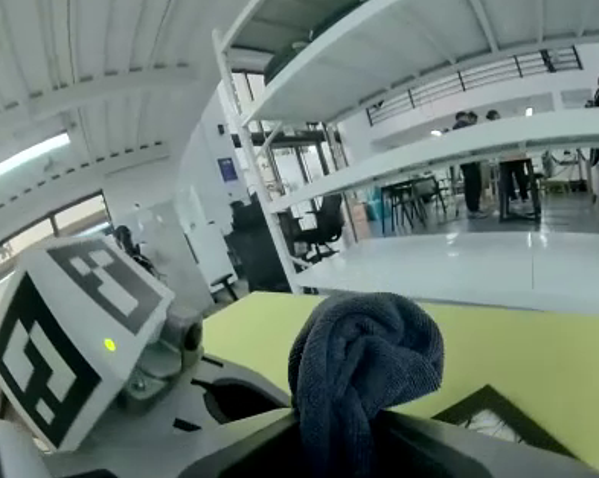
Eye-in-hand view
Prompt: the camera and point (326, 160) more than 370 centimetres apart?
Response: yes

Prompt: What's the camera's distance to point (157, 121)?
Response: 305 centimetres

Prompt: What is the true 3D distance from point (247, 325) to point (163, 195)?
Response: 398 centimetres

